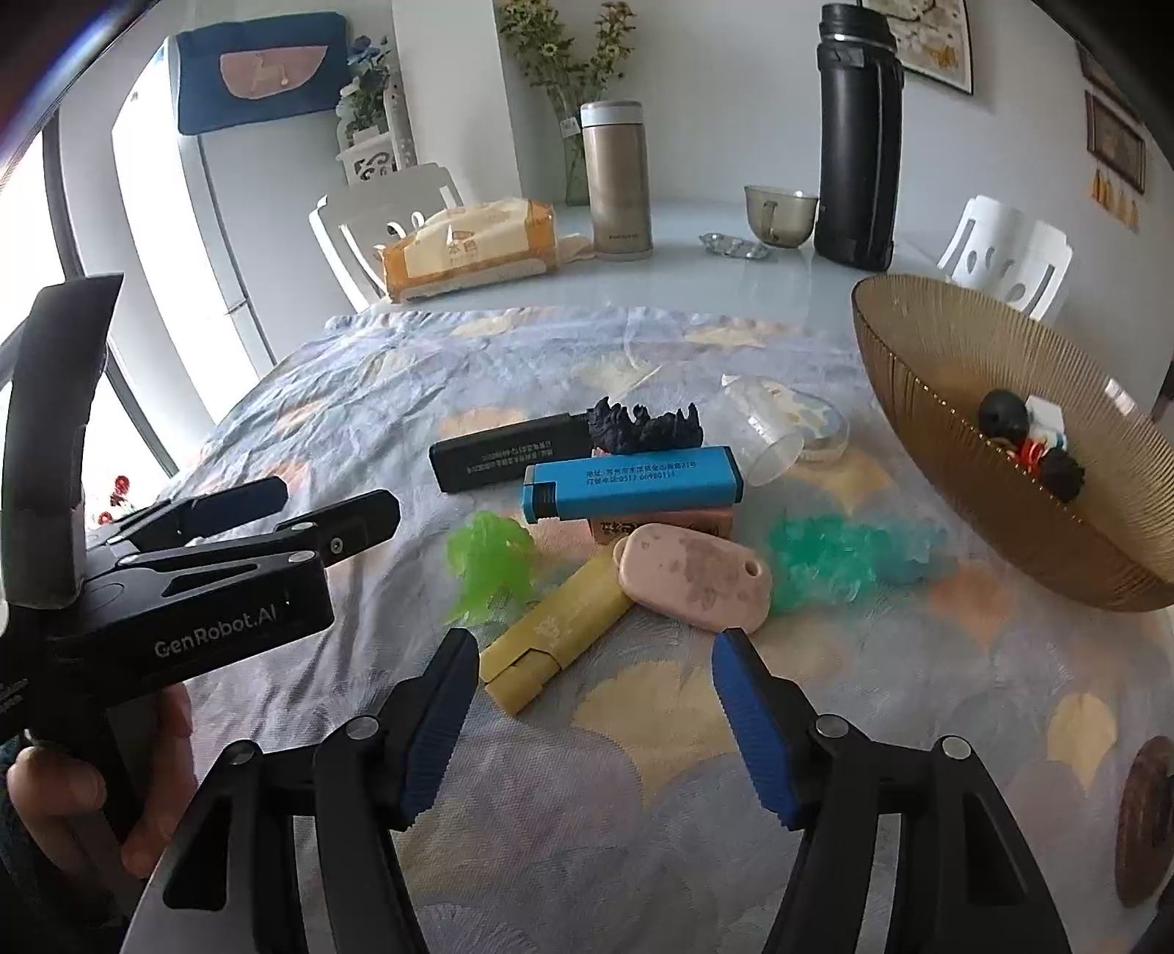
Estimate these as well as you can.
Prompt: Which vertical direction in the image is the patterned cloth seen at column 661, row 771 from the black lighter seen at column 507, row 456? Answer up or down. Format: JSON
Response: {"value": "down"}

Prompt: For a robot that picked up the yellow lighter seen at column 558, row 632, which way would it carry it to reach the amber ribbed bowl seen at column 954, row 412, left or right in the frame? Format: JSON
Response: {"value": "right"}

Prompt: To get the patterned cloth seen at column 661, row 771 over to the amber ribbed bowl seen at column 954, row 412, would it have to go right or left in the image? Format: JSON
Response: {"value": "right"}

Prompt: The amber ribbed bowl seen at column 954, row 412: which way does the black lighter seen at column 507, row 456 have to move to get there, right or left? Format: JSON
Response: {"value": "right"}

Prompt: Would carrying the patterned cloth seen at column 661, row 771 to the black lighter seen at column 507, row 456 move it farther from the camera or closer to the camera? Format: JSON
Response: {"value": "farther"}

